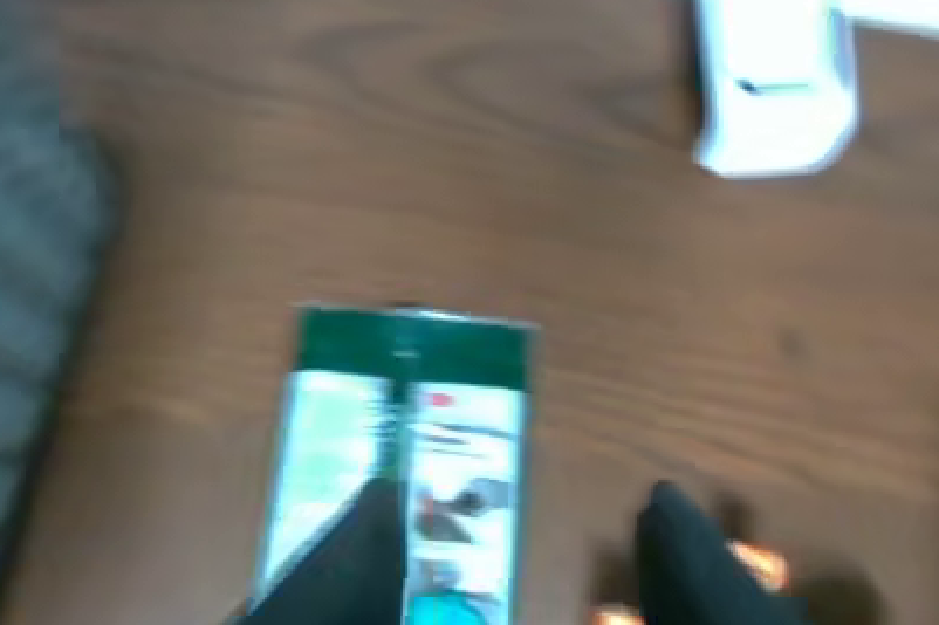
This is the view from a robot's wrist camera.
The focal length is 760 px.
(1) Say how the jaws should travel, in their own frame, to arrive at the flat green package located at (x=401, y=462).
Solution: 2.4 inches to the left / 8.6 inches down / 10.1 inches forward
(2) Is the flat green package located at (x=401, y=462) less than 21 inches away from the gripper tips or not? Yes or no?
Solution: yes
